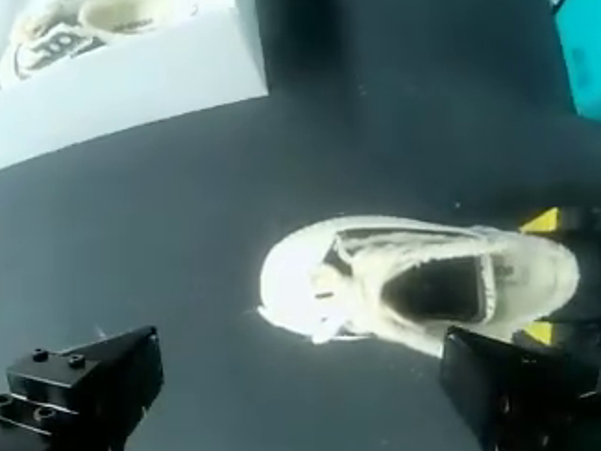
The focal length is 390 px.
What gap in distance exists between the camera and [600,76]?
0.888 ft

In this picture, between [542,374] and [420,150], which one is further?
[420,150]

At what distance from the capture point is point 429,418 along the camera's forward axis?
317 mm

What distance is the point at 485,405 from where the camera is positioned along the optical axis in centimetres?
7.6

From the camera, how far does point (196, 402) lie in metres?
0.334

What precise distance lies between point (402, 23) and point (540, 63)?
15.9cm

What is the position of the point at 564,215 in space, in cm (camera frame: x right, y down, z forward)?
(22.3, -0.5, 27.5)

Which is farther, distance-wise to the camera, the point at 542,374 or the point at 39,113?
the point at 39,113

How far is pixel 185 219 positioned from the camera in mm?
347

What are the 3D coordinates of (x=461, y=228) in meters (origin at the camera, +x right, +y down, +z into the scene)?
(0.144, 0.004, 0.329)

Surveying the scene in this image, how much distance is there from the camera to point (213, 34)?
0.749 ft

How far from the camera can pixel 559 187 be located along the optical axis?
32.3cm

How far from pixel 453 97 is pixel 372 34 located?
10.1 cm

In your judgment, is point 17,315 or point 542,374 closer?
point 542,374

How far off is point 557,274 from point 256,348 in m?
0.274

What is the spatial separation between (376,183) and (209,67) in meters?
0.171

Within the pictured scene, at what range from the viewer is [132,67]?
0.808 ft
